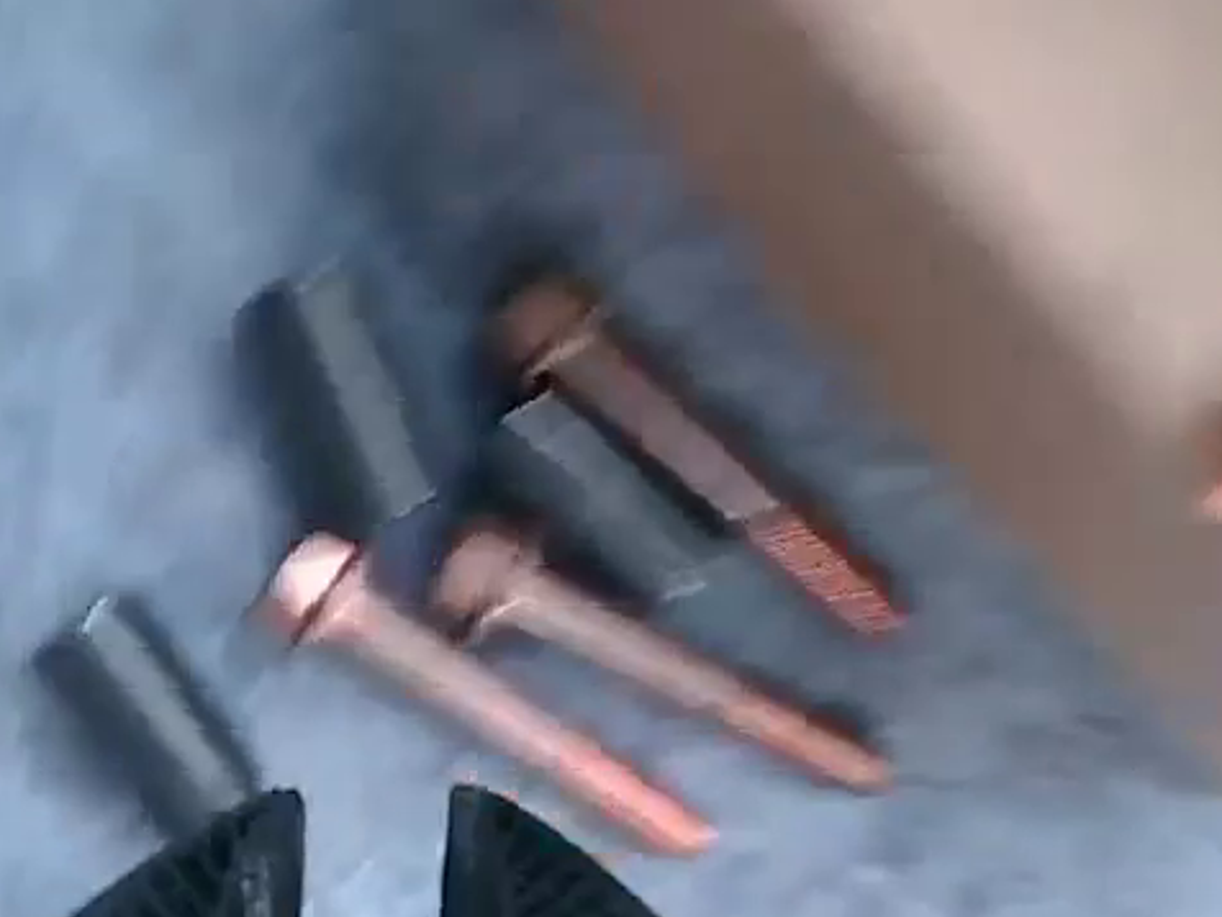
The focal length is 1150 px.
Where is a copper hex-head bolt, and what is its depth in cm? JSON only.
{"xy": [553, 330], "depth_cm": 16.6}
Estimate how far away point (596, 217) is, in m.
0.164
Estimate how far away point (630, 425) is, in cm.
16.9
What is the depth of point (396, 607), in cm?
17.1
